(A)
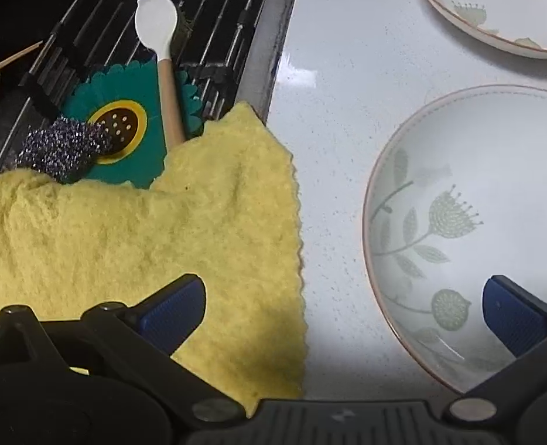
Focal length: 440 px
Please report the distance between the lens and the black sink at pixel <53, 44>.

39.1 centimetres

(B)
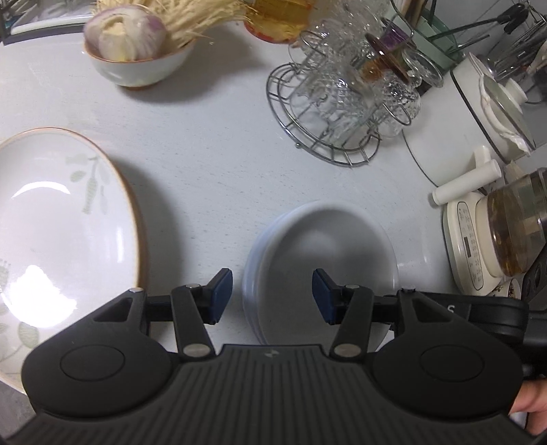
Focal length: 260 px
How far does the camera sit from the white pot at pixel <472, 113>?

23.7 centimetres

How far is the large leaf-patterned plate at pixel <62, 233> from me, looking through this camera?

15.1 centimetres

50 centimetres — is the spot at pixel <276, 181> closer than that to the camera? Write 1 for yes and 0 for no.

1

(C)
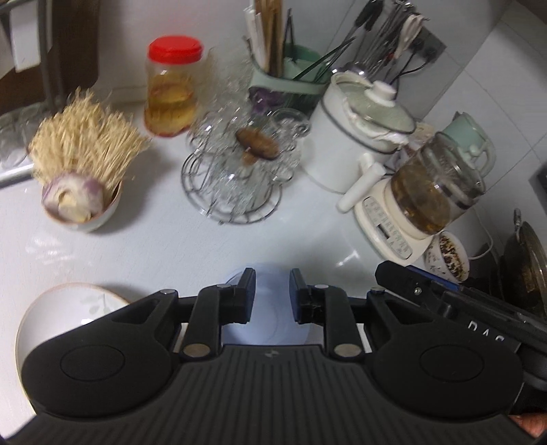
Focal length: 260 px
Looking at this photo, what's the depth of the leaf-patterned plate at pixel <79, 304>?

21.0 centimetres

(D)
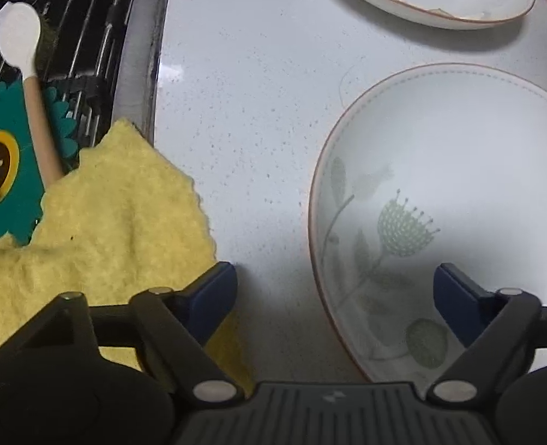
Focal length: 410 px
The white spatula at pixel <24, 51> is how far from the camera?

28.9 centimetres

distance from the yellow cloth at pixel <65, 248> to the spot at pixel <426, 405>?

17.9 centimetres

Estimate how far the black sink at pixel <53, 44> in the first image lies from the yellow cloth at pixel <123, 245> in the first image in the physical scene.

27.9 centimetres

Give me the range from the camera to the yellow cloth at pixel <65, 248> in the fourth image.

18.4 centimetres

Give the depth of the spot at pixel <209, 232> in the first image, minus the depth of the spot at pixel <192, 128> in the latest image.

4.6 centimetres

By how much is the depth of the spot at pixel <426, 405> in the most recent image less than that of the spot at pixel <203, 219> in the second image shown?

15.1 centimetres

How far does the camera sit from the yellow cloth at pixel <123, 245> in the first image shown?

25.0 centimetres

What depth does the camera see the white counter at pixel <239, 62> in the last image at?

22.1 centimetres

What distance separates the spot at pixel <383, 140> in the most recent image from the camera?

18.2 centimetres

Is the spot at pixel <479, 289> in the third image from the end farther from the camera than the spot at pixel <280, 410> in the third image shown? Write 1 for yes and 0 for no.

1

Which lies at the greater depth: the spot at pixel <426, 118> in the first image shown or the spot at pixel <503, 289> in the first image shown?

The spot at pixel <426, 118> in the first image shown

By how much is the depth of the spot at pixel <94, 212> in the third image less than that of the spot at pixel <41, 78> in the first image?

14.4 centimetres

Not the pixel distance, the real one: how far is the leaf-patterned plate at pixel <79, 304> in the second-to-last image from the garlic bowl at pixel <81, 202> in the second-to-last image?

11.3 centimetres

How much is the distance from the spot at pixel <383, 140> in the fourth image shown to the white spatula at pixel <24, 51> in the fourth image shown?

31.4 centimetres

